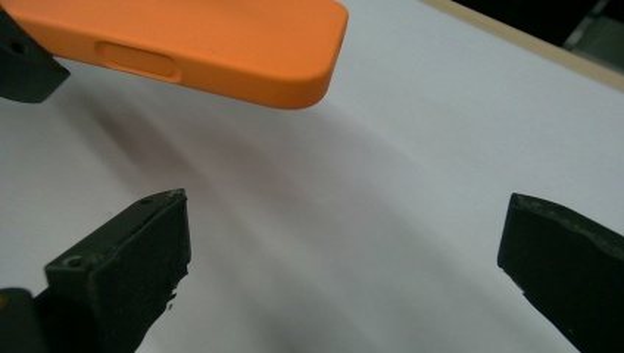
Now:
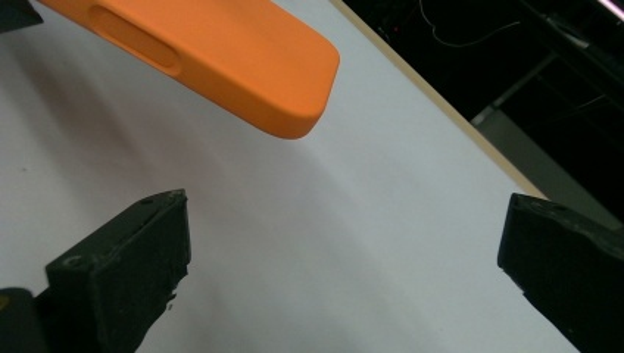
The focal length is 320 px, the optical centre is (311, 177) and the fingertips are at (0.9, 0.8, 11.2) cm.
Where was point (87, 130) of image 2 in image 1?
[149, 159]
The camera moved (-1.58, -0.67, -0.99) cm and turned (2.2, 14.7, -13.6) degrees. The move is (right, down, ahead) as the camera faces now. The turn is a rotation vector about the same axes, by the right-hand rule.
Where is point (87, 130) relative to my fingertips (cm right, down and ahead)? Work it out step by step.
Same point in image 1: (149, 159)
Lens distortion: small
With the camera's turn undone = (149, 159) rotated by (-2.2, -14.7, 13.6) degrees = (39, 114)
Parallax in x = 39 - 87 = -48 px
Pixels from centre = 39 - 311 = -272 px
Depth = (focal length * move right - pixels from centre * move ahead) / parallax = (320 * (-1.58) - (-272) * (-0.99)) / (-48) = (-505.6 - 269.28) / (-48) = -774.88 / (-48) = 16.1 cm
Right of the camera = (x - centre x) * depth / focal length = (87 - 311) * 16.1 / 320 = -11.3 cm
Down from the camera = (y - centre y) * depth / focal length = (130 - 177) * 16.1 / 320 = -2.4 cm
From the fingertips = (right, down, depth) - fingertips = (-11.3, -2.4, 16.1) - (0.9, 0.8, 11.2) = (-12.2, -3.2, 4.9) cm
Would closing now pinch that exact spot? no
